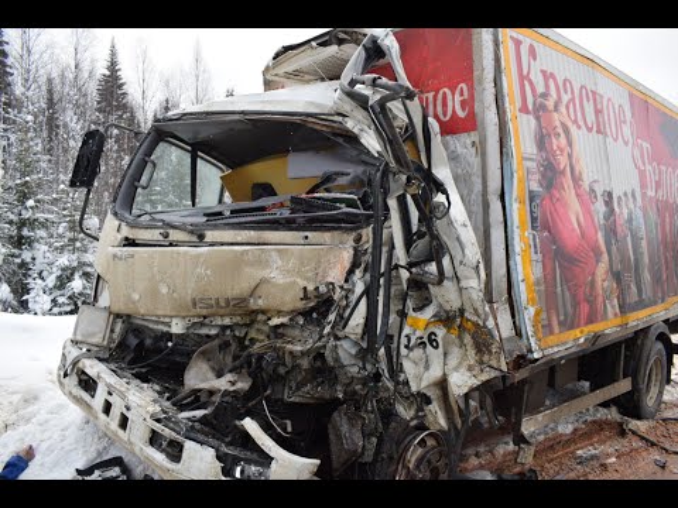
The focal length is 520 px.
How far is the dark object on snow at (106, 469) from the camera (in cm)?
330.1
